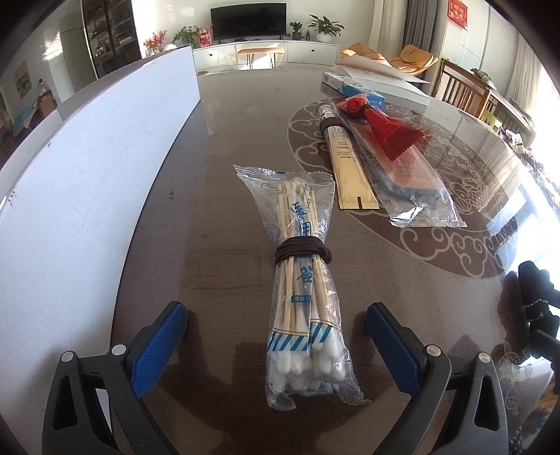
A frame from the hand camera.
Which has the larger distance to the camera, the spot at pixel 430,250 or the tan sleeve near 348,168?
The tan sleeve near 348,168
Pick the farther one: the spot at pixel 151,375 or the spot at pixel 267,201.
The spot at pixel 267,201
Need the farther of the spot at pixel 398,235 and the spot at pixel 314,272 from the camera.
The spot at pixel 398,235
Find the distance between the dark table near 217,217 and the camera.
14.9 cm
I'd like the distance from the camera to the spot at pixel 217,239.
13.9 cm
What's the z-distance of the spot at pixel 138,134 from the camera?
13.4 cm
